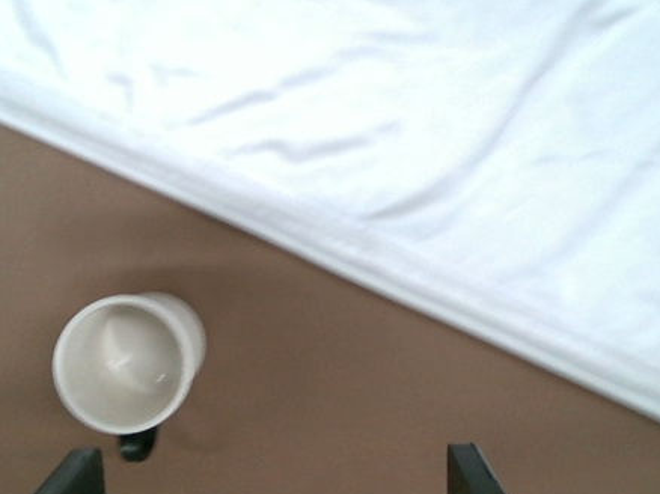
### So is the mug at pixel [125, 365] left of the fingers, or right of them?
The answer is left.

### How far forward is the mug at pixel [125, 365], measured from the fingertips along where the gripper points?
I'd say 29.5 cm.

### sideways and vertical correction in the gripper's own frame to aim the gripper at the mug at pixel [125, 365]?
Shift 13.9 cm to the left and 7.3 cm down.

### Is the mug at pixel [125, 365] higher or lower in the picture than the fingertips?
In the picture, the mug at pixel [125, 365] appears higher than the fingertips.

